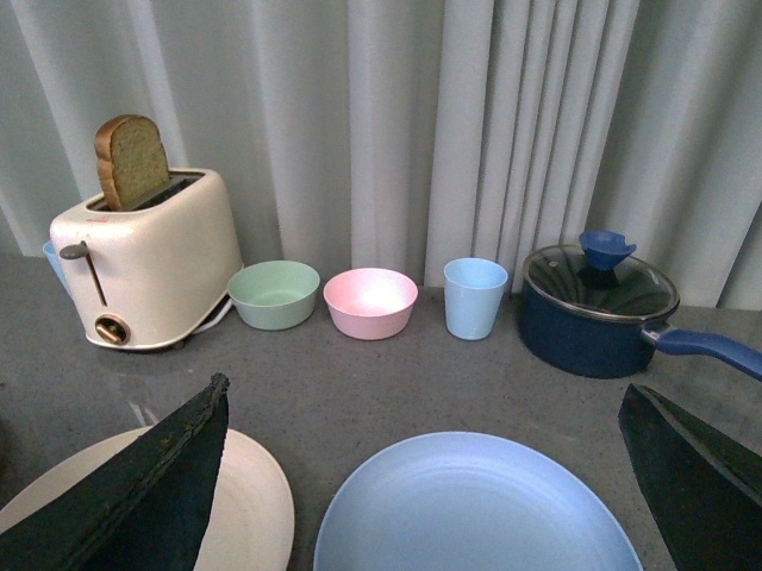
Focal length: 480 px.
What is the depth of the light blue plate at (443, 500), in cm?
36.9
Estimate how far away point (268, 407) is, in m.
0.482
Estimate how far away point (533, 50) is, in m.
0.499
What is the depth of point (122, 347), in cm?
53.0
